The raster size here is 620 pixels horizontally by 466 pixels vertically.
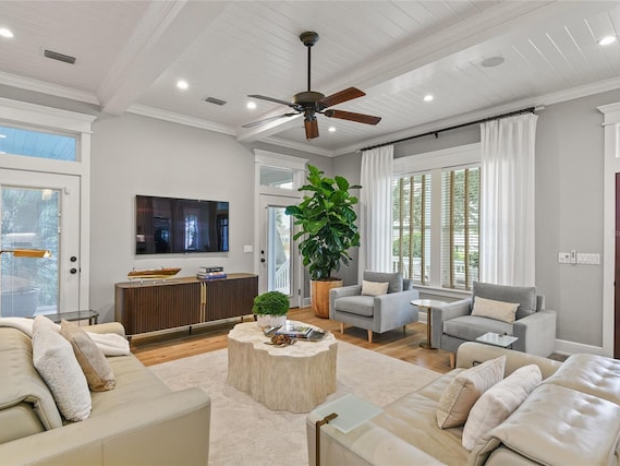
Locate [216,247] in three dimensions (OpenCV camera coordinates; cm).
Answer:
(-143, 22, 521)

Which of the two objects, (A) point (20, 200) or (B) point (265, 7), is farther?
(A) point (20, 200)

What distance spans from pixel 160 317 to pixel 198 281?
649mm

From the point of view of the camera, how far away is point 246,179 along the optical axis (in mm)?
5617

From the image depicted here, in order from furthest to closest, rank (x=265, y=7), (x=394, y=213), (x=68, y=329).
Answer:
(x=394, y=213), (x=265, y=7), (x=68, y=329)

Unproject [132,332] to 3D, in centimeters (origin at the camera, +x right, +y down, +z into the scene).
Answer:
(-207, 115, 397)

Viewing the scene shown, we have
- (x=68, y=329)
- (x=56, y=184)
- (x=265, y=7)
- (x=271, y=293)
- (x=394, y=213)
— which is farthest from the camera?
(x=394, y=213)

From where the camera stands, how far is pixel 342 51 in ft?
10.3

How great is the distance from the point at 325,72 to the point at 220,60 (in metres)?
1.04

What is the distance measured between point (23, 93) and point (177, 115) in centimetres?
167

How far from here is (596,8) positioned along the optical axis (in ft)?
7.49

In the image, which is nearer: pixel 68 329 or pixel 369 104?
pixel 68 329

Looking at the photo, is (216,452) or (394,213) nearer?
(216,452)

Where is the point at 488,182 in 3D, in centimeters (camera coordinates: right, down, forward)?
(233, -65, 457)

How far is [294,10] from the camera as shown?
2.58 metres

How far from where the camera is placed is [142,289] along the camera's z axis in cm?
404

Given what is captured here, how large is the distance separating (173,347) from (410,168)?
4.30m

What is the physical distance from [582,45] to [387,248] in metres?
3.49

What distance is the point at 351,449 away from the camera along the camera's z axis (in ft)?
4.04

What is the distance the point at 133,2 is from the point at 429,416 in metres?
3.29

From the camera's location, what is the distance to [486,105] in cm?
448

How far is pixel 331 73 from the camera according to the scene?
11.7 feet

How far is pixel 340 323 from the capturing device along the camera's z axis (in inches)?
206
